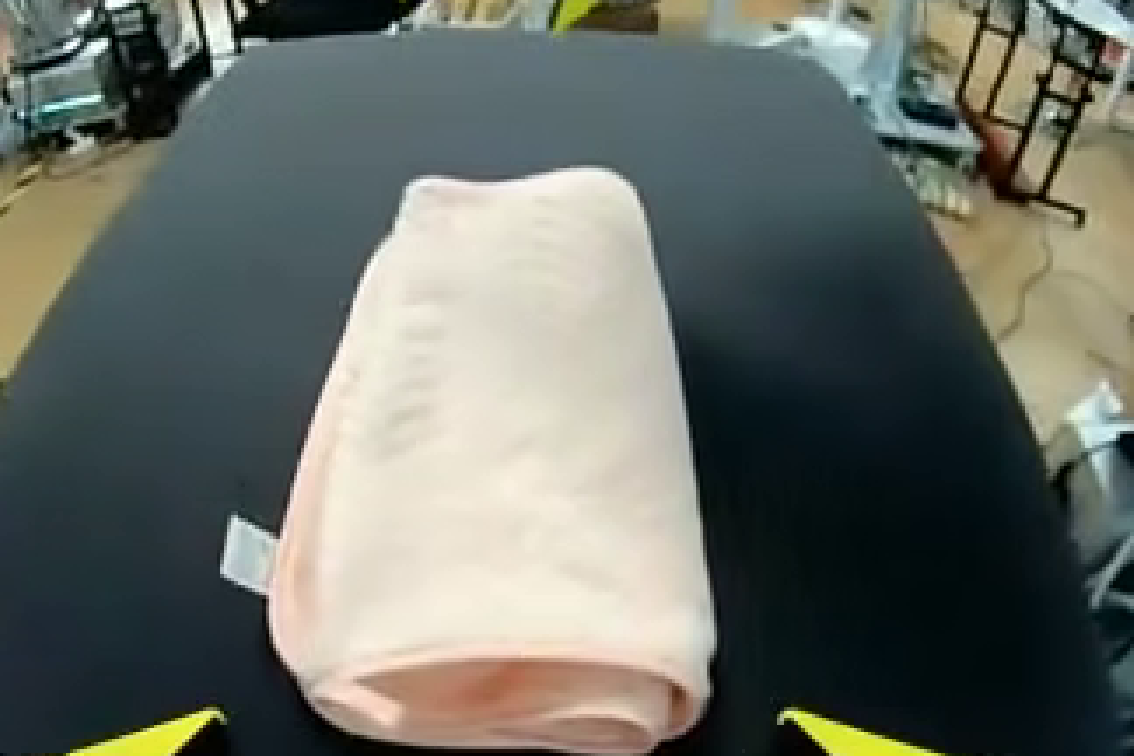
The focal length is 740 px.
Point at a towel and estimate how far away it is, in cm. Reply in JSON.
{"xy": [488, 582], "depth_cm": 28.2}
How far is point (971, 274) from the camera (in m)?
1.582
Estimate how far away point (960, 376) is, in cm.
41.8
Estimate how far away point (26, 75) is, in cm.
194.2
